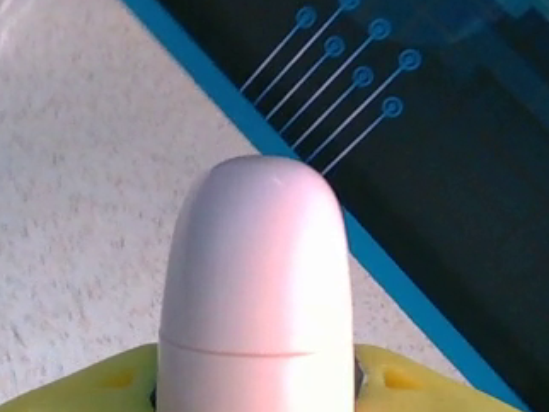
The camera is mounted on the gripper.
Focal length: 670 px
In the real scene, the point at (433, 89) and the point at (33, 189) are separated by 33.7 cm, point to point.
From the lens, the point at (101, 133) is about 43.6 cm away.
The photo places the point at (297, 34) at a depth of 58.7 cm.
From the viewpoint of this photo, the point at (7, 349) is 29.6 cm away.
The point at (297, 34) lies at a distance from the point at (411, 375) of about 53.2 cm.
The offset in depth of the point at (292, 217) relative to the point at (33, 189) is -29.3 cm.
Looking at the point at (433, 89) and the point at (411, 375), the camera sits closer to the point at (411, 375).
